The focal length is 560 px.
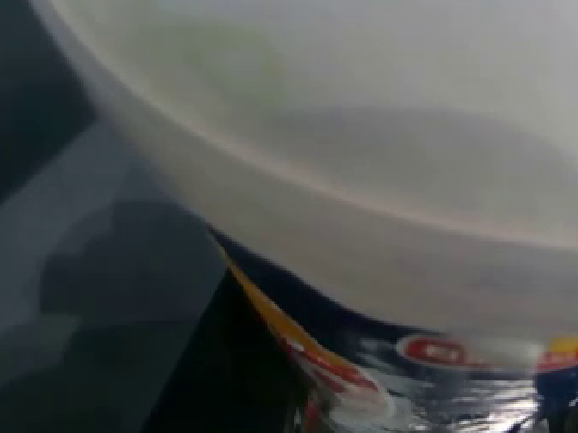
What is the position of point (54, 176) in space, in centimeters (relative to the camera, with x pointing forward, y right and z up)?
(25.8, -9.9, 1.8)

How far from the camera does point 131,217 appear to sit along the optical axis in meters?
0.254

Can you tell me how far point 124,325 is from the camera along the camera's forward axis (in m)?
0.235

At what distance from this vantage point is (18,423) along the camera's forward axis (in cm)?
21.6

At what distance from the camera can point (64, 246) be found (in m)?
0.245

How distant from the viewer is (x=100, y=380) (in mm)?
226

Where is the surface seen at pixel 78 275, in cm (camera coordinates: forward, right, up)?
(24.1, -8.3, -2.3)

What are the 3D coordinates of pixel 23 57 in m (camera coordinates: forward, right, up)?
(0.282, -0.123, 0.075)

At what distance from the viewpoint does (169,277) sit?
0.805 feet

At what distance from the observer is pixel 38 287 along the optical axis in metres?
0.237

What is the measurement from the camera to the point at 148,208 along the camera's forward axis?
256mm

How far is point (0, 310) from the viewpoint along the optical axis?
0.760 feet
